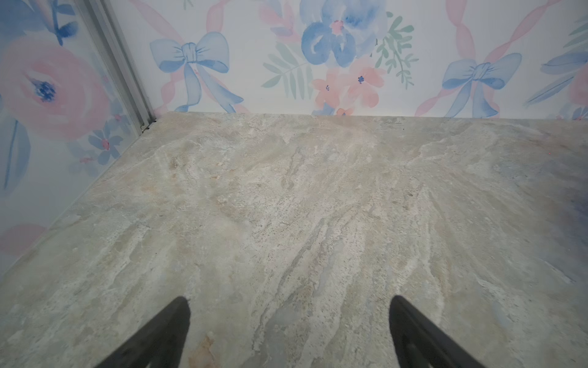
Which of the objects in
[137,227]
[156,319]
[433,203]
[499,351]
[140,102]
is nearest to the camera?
[156,319]

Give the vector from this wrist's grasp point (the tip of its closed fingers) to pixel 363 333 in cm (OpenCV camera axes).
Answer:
(5.8, 5.4, 6.5)

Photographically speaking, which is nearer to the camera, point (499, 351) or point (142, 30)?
point (499, 351)

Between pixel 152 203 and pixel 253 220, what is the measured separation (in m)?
0.127

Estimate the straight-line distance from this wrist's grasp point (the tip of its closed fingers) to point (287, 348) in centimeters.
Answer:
8.3

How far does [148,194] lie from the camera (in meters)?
0.262

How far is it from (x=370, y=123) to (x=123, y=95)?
48.1 cm

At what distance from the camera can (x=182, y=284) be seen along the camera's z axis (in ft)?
0.601

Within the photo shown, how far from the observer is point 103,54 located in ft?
1.174

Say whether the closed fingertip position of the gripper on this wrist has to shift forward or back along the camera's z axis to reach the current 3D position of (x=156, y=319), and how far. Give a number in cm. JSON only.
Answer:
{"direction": "back", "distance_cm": 1.7}

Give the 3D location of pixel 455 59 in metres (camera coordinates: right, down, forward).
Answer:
(0.325, -0.235, 0.405)

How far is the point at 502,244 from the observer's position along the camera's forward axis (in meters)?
0.218

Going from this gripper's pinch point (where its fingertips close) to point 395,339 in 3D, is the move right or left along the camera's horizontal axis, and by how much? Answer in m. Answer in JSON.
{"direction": "right", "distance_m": 0.046}

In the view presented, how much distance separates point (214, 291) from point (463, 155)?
0.401 metres

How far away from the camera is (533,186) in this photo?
282mm

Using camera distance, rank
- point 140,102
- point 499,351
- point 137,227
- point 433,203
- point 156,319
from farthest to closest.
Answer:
point 140,102 → point 433,203 → point 137,227 → point 499,351 → point 156,319

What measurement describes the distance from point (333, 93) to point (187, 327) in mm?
442

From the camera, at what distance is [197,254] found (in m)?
0.204

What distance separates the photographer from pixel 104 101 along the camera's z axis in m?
0.366

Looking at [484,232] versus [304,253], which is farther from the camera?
[484,232]

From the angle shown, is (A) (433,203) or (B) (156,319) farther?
(A) (433,203)

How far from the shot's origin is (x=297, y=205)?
0.827 feet

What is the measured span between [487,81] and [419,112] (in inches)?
5.36

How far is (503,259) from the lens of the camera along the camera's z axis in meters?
0.205

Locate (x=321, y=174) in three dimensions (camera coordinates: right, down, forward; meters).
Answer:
(0.044, -0.017, 0.295)

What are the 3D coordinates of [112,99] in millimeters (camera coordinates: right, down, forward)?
(-330, -153, 382)

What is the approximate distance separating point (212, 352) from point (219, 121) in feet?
1.154
